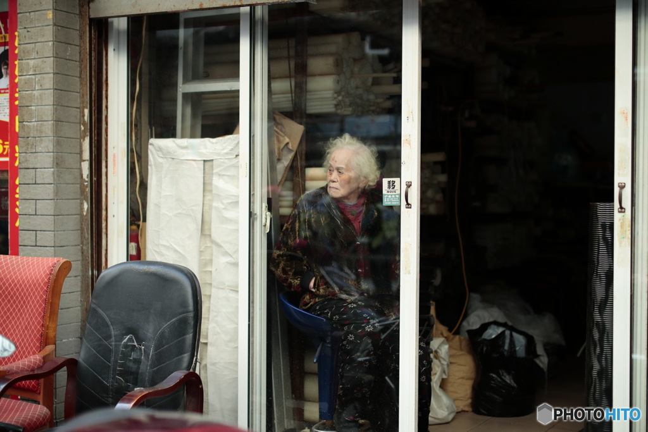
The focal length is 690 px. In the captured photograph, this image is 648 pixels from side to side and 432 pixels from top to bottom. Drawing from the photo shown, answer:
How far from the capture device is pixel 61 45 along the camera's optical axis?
13.4 ft

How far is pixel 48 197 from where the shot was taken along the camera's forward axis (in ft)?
13.3

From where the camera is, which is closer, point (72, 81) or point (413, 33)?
point (413, 33)

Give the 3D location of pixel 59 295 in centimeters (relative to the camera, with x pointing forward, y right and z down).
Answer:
(345, -131, 39)

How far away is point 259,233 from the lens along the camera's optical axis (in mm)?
3859

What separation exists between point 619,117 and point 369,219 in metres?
1.28

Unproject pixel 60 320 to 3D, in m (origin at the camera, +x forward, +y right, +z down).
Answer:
(4.11, -1.56, 0.62)

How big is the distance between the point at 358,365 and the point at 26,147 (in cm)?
234

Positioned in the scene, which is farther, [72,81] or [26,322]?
[72,81]

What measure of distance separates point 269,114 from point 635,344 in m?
2.18

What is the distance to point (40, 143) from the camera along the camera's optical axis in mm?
4086

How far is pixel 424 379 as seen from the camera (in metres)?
4.16

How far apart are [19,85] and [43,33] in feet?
1.16

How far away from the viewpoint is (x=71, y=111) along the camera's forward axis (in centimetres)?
414

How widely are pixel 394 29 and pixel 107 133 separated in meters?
1.90

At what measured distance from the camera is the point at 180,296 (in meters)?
3.00

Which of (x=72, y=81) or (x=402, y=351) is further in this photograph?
(x=72, y=81)

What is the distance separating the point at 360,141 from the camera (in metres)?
3.61

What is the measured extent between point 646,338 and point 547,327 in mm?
2530

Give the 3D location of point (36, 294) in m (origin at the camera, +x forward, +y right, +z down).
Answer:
(3.42, -1.41, 0.39)

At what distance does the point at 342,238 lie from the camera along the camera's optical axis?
12.1ft
